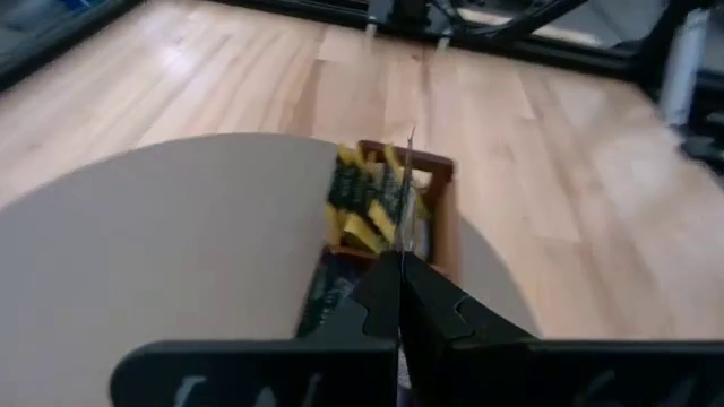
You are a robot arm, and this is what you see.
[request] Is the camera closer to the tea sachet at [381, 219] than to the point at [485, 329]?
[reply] No
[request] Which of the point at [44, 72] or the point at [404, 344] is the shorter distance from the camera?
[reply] point at [404, 344]
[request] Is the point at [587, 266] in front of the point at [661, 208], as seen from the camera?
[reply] Yes
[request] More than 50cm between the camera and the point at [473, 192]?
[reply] No
